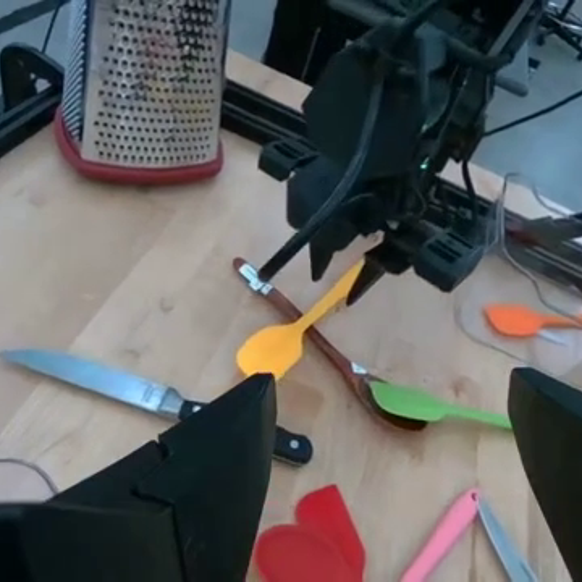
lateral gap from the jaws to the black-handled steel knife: left 14.6 cm
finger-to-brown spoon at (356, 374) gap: 33.4 cm
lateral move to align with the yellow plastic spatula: left 6.7 cm
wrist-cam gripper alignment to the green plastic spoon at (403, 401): right 4.0 cm, down 17.0 cm
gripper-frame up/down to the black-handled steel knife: down 13.4 cm
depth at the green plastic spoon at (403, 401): 42.5 cm
